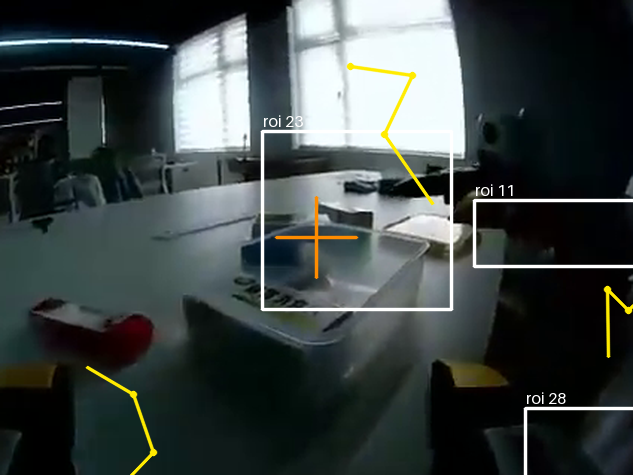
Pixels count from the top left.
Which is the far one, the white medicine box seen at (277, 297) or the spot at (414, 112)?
That would be the spot at (414, 112).
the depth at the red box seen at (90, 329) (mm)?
Around 222 mm.
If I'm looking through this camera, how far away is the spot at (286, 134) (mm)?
It's 3282 mm away.
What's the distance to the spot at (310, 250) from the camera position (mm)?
Depth: 449 mm.
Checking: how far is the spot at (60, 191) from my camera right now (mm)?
Approximately 1073 mm.
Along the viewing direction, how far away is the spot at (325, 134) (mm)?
Looks like 3055 mm.
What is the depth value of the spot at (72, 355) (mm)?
Around 213 mm.
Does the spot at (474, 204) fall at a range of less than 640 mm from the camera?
Yes
